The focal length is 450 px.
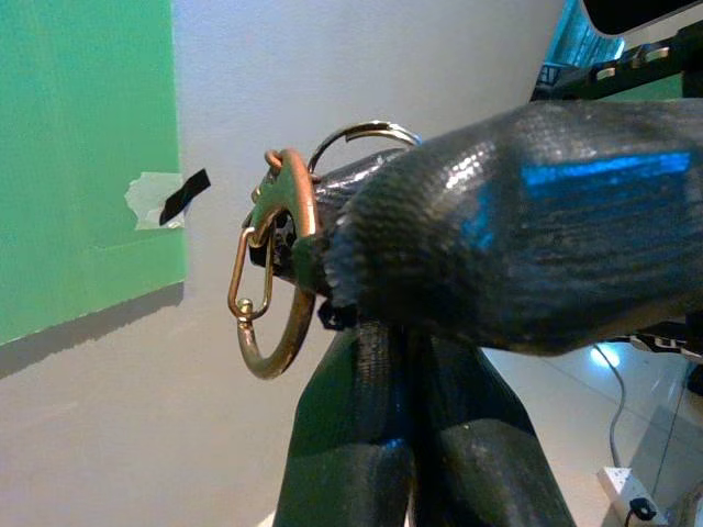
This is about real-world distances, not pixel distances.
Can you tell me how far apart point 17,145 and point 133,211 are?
85 mm

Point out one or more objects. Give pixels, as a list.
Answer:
- brass carabiner clip (269, 280)

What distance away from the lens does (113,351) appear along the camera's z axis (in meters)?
0.382

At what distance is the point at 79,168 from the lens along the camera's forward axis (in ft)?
0.945

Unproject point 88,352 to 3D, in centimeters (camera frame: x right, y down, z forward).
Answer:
(-21.7, 7.2, 36.3)

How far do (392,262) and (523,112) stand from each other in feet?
0.091

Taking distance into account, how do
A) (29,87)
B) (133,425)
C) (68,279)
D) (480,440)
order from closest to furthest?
(480,440) < (29,87) < (68,279) < (133,425)

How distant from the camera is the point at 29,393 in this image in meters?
0.340

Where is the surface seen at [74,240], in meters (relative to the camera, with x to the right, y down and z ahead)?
(-0.193, -0.016, 0.306)

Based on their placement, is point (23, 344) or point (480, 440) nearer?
point (480, 440)

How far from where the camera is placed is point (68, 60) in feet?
0.847

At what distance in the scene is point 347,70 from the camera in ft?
1.477

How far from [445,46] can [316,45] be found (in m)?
0.221

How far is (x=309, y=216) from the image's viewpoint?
0.072 metres

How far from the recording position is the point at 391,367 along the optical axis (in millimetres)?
68

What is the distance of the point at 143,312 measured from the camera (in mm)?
386

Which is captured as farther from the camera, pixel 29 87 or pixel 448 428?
pixel 29 87

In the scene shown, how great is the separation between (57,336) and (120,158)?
14.3 centimetres
